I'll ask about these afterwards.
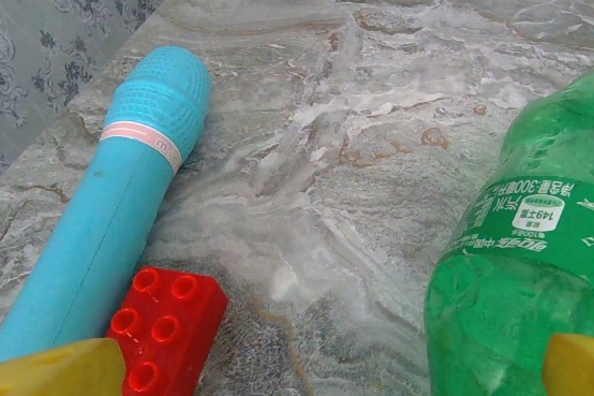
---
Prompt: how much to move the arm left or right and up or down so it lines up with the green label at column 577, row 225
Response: right: 6.4 cm and up: 1.9 cm

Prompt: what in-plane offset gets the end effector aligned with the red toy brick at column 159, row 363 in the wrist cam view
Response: left: 5.6 cm and down: 3.6 cm

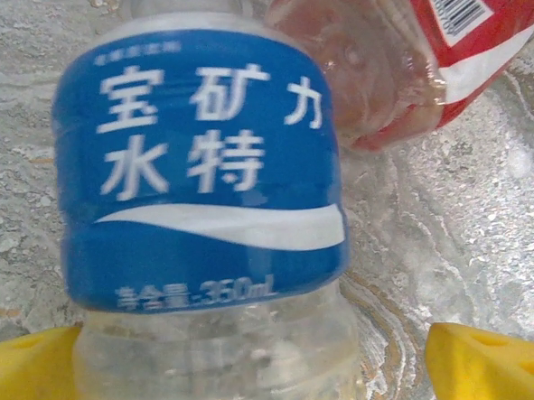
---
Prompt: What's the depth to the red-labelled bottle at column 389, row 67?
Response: ~7.8 cm

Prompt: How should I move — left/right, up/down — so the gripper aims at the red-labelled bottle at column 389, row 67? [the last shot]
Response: right: 3.0 cm and up: 6.7 cm

